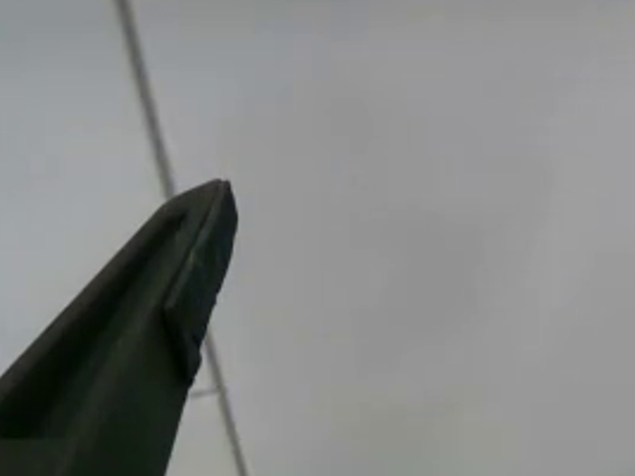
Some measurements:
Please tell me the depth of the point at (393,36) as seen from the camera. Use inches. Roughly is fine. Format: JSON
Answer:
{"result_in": 11}
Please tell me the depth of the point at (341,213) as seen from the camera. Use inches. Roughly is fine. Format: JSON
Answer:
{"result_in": 12}
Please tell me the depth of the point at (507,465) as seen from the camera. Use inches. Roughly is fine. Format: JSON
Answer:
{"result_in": 17}
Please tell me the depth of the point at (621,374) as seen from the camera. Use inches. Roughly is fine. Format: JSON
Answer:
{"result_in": 16}
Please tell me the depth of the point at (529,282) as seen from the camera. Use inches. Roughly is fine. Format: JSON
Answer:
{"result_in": 14}
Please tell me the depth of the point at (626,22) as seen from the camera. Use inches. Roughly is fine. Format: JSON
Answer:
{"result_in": 11}
